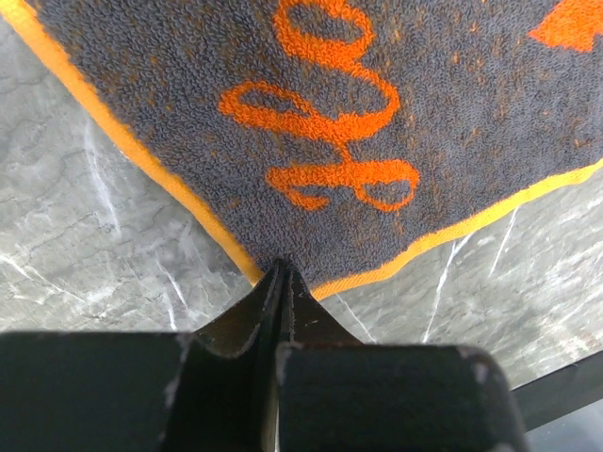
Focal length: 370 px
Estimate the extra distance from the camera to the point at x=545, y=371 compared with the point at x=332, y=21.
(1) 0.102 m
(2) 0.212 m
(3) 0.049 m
(2) 0.212 m
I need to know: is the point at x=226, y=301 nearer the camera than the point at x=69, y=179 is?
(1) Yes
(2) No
(2) No
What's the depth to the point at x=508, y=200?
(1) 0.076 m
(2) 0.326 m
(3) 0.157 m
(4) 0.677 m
(3) 0.157 m
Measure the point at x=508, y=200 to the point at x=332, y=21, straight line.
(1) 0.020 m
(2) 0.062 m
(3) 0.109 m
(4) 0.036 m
(3) 0.109 m
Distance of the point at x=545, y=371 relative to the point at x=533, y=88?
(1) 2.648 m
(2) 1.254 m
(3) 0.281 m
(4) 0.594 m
(3) 0.281 m
